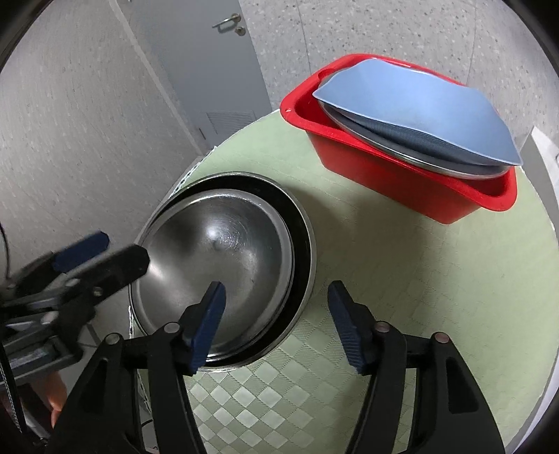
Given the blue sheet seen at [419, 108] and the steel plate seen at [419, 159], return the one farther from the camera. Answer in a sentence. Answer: Of the blue sheet seen at [419, 108] and the steel plate seen at [419, 159], the camera is farther from the blue sheet.
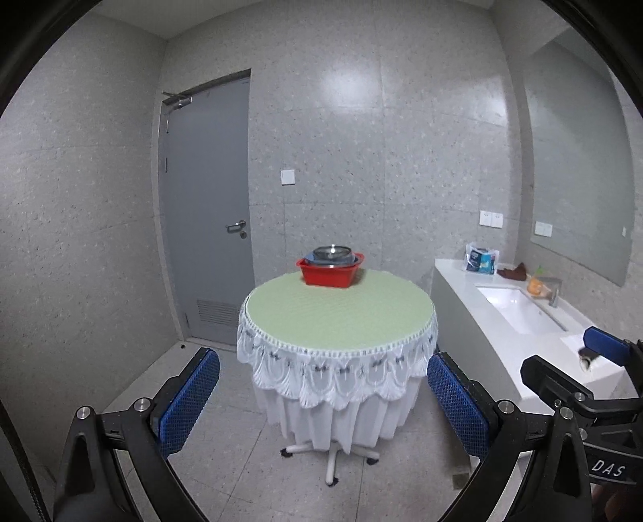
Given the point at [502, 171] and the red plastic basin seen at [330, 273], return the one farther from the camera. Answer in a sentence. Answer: Of the point at [502, 171] and the red plastic basin seen at [330, 273], the camera is farther from the point at [502, 171].
